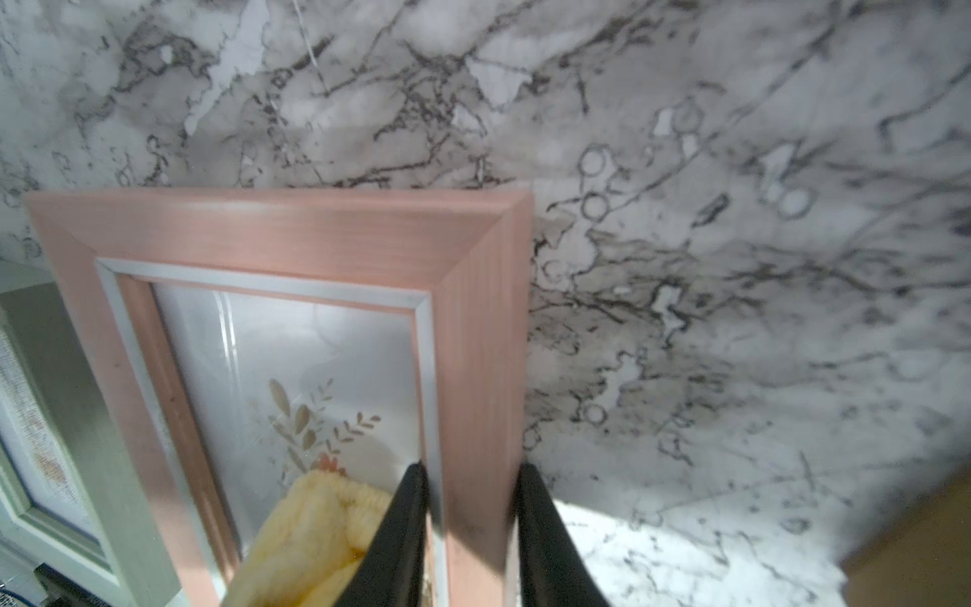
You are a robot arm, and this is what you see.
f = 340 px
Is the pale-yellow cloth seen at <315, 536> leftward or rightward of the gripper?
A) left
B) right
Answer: A
